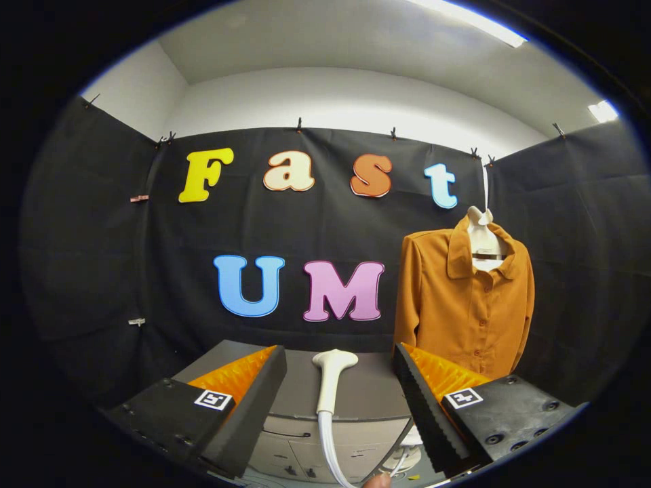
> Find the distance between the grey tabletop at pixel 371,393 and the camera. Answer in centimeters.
38 centimeters
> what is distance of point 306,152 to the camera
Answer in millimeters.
1017 millimeters
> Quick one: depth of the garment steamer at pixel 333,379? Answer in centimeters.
40 centimeters
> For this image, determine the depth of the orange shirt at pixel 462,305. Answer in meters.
0.43 meters
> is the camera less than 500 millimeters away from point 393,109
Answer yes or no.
No
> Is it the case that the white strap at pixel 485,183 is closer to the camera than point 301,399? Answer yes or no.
No
